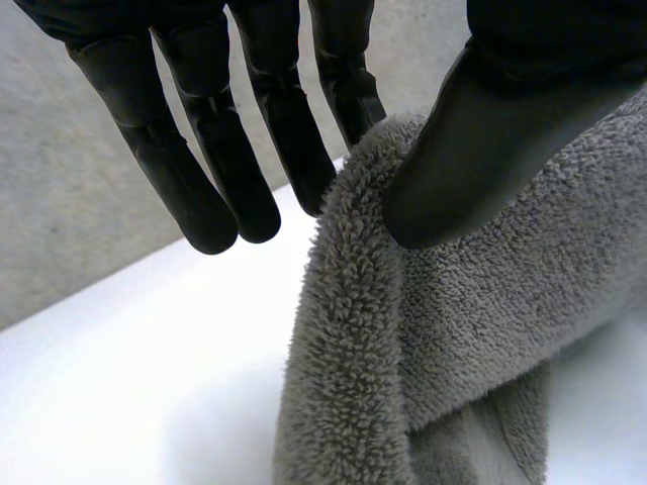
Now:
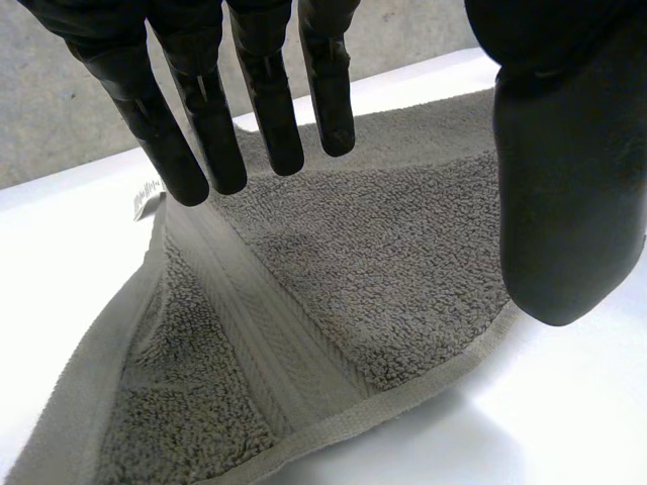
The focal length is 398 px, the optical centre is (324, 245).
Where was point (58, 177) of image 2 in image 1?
[44, 317]
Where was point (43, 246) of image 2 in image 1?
[31, 441]
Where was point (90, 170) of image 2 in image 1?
[78, 305]
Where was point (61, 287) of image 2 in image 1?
out of view
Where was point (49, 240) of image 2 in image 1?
[37, 431]
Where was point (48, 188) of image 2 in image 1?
[34, 337]
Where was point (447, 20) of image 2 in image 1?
[419, 83]
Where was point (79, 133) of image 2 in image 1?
[63, 266]
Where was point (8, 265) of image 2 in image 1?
out of view
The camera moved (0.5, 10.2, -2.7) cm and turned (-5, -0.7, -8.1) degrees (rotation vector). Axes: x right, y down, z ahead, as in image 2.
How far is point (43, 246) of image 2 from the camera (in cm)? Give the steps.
In image 1: (31, 441)
Lens distortion: small
With the camera's turn undone = (31, 441) rotated by (5, 0.7, 8.1) degrees = (27, 358)
Shift in y = 358 − 246 = 112 px
Pixels from centre = 358 − 245 = 113 px
Depth = (focal length × move down − pixels from centre × move ahead) ÷ shift = (398 × 10.2 − 113 × (-2.7)) ÷ 112 = (4059.6 − (-305.1)) ÷ 112 = 4364.7 ÷ 112 = 39.0 cm
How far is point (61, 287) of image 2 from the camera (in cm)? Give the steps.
In image 1: out of view, so can't triangulate
Estimated depth ≈ 31.0 cm
